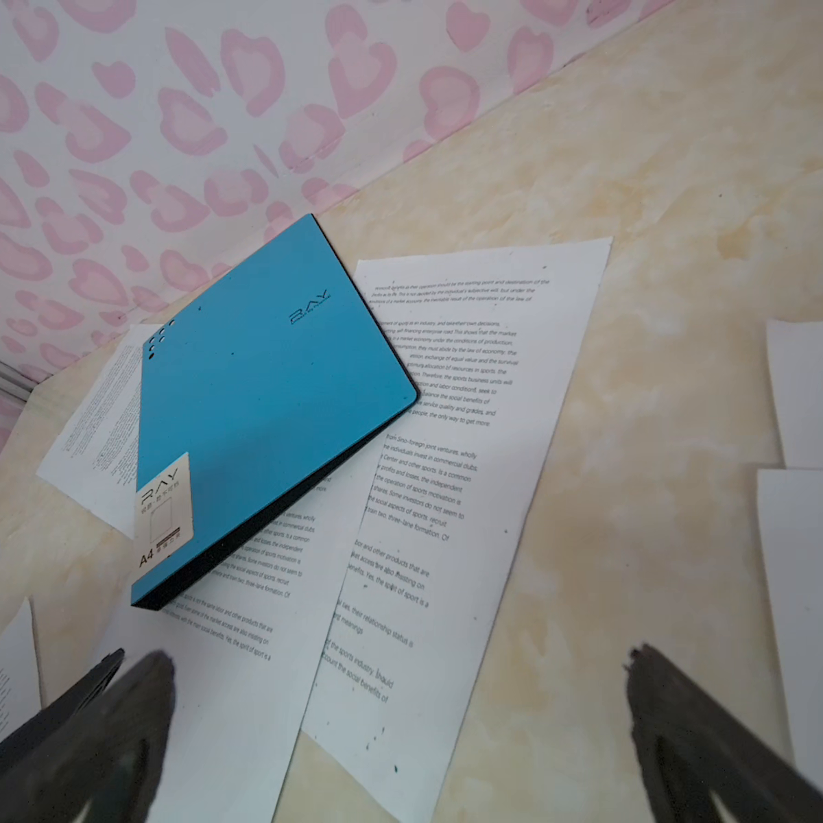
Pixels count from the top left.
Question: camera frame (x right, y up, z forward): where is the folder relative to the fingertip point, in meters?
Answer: (-0.097, 0.076, 0.277)

